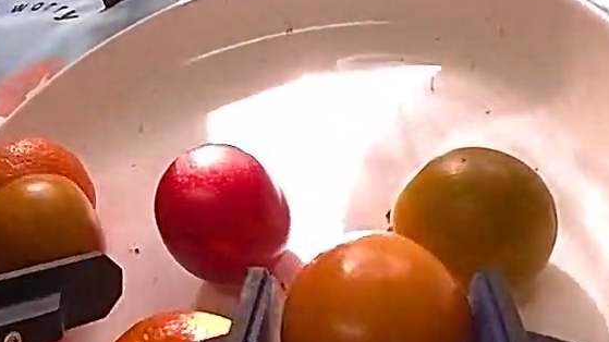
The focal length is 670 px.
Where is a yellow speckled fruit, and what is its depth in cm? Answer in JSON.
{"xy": [476, 206], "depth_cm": 15.2}
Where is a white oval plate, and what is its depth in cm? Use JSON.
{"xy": [349, 69], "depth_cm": 26.0}
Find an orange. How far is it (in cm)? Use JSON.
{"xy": [374, 324], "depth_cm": 10.3}
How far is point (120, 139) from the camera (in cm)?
26.1
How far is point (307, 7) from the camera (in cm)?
27.7
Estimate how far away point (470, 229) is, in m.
0.15
